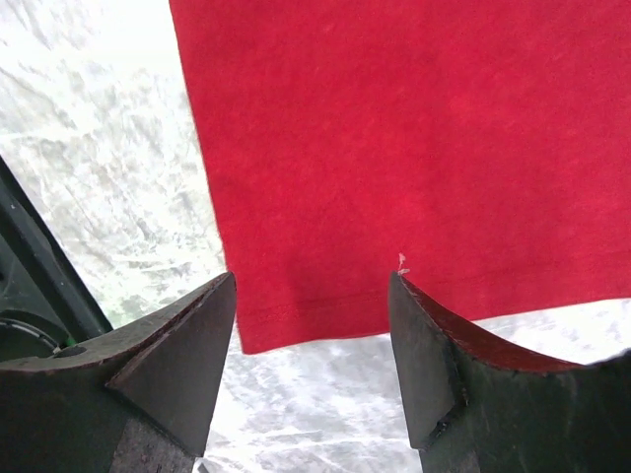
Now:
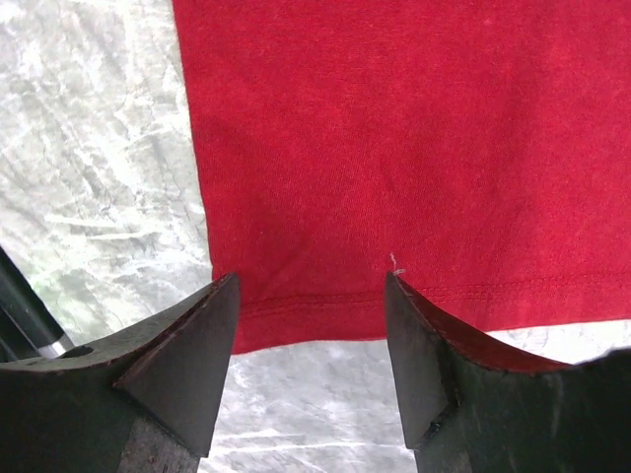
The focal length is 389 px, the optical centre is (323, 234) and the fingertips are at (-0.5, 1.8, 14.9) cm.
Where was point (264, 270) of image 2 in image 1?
[268, 283]
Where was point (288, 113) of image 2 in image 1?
[273, 167]
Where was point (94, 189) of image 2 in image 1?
[145, 234]
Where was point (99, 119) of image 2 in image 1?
[147, 185]
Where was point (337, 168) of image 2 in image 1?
[314, 201]
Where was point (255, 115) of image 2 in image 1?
[251, 171]
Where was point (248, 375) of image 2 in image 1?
[267, 376]
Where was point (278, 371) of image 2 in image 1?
[291, 370]
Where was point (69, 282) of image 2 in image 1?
[129, 305]
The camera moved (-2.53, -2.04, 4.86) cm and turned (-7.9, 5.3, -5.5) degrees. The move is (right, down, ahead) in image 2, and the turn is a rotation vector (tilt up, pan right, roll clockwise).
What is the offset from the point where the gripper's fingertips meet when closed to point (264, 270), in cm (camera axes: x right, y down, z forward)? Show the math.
Same point in image 1: (268, 283)
Lens distortion: small
With the camera's turn undone = (268, 283) rotated by (7.9, -5.3, 5.5) degrees = (229, 222)
Parallax in y = 222 − 270 = -48 px
Pixels from centre = 222 − 234 = -12 px
Depth = (focal length × move down − pixels from centre × move ahead) ÷ parallax = (389 × (-2.04) − (-12) × 4.86) ÷ (-48) = (-793.56 − (-58.32)) ÷ (-48) = -735.24 ÷ (-48) = 15.3 cm
Right of the camera = (x − centre x) × depth ÷ focal length = (264 − 323) × 15.3 ÷ 389 = -2.3 cm
Down from the camera = (y − centre y) × depth ÷ focal length = (270 − 234) × 15.3 ÷ 389 = 1.4 cm
Offset = (right, down, depth) − fingertips = (-2.3, 1.4, 15.3) − (-0.5, 1.8, 14.9) = (-1.8, -0.4, 0.4) cm
If I closed now, would that point be between the fingertips? maybe
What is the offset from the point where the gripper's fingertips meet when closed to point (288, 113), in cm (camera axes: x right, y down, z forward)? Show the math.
Same point in image 1: (273, 167)
Lens distortion: small
With the camera's turn undone = (273, 167) rotated by (7.9, -5.3, 5.5) degrees = (243, 102)
Parallax in x = 243 − 288 = -45 px
Pixels from centre = 243 − 323 = -80 px
Depth = (focal length × move right − pixels from centre × move ahead) ÷ parallax = (389 × (-2.53) − (-80) × 4.86) ÷ (-45) = (-984.17 − (-388.8)) ÷ (-45) = -595.37 ÷ (-45) = 13.2 cm
Right of the camera = (x − centre x) × depth ÷ focal length = (288 − 323) × 13.2 ÷ 389 = -1.2 cm
Down from the camera = (y − centre y) × depth ÷ focal length = (113 − 234) × 13.2 ÷ 389 = -4.1 cm
Offset = (right, down, depth) − fingertips = (-1.2, -4.1, 13.2) − (-0.5, 1.8, 14.9) = (-0.7, -5.9, -1.7) cm
If I closed now, would that point be between the fingertips? no
